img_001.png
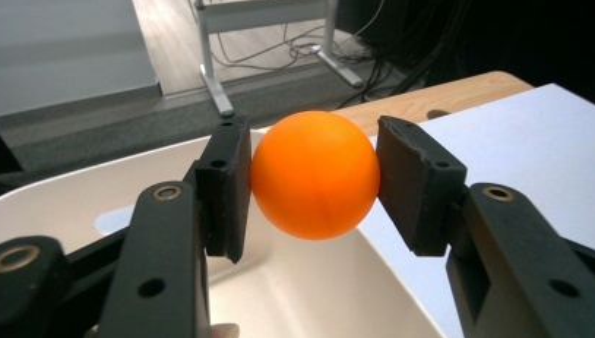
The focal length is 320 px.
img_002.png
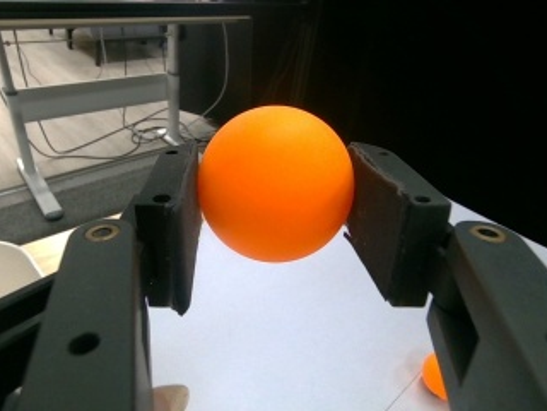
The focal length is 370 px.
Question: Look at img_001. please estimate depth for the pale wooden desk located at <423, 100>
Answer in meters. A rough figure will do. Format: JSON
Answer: {"value_m": 0.58}

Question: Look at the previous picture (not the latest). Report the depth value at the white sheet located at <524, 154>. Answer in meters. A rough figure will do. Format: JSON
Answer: {"value_m": 0.45}

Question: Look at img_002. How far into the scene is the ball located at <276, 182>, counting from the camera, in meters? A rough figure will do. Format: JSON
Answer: {"value_m": 0.10}

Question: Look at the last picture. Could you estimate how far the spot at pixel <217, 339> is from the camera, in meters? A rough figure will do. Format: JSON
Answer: {"value_m": 0.35}

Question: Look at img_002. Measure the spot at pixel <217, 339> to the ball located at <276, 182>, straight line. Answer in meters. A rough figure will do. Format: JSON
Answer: {"value_m": 0.29}

